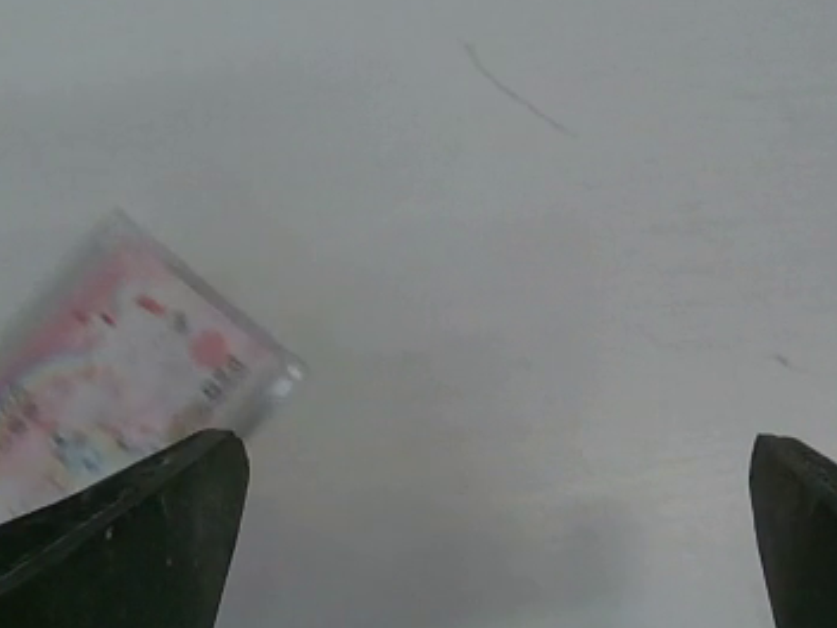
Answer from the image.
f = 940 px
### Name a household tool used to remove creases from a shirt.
A clothes iron

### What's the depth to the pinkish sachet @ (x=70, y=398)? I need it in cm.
23.8 centimetres.

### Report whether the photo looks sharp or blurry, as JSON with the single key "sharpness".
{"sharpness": "blurry"}

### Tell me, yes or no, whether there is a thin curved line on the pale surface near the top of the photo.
Yes, there is

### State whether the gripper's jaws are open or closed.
Open

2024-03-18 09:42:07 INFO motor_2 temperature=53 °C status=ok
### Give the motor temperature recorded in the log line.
The recorded motor temperature is 53 °C.

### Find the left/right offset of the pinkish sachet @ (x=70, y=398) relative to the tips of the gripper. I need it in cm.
11.2 centimetres left.

